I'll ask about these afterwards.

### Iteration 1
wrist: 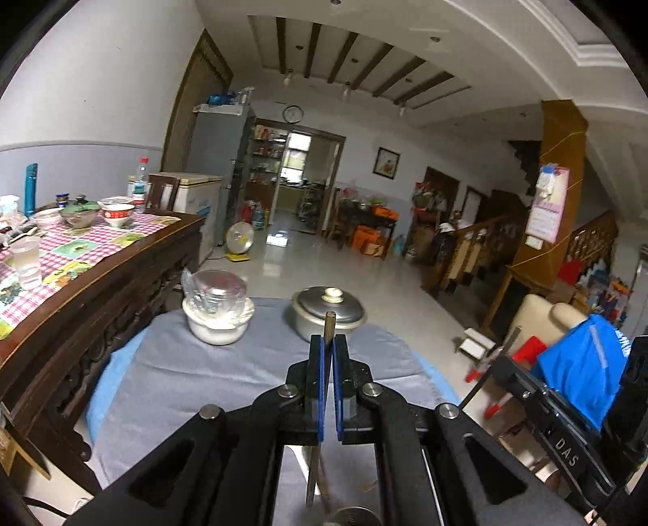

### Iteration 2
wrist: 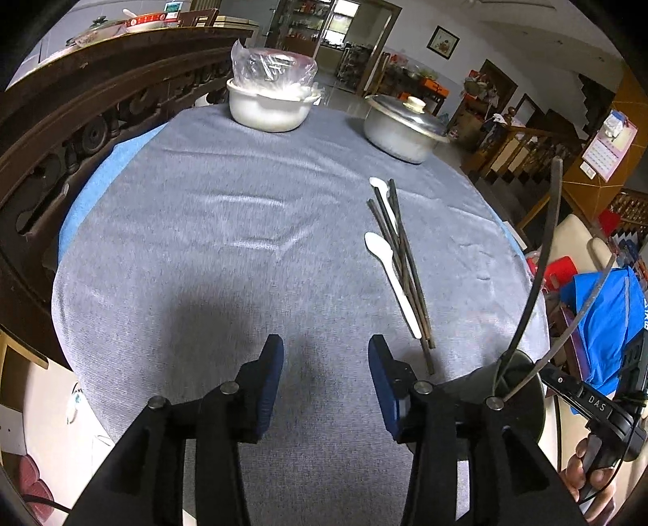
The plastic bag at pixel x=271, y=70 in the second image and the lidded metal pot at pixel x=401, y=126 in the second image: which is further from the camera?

the lidded metal pot

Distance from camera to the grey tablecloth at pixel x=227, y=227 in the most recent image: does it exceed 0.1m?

yes

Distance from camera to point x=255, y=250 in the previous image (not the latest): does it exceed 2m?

yes

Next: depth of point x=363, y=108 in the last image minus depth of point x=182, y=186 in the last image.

about 2.65m

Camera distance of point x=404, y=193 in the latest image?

about 0.40m

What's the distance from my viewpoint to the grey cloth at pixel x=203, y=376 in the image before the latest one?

about 0.46m

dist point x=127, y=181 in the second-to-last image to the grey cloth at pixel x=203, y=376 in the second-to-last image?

about 1.93m

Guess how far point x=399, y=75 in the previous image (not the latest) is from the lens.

about 2.33m

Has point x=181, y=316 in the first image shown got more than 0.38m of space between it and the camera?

yes

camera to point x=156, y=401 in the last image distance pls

about 0.06m

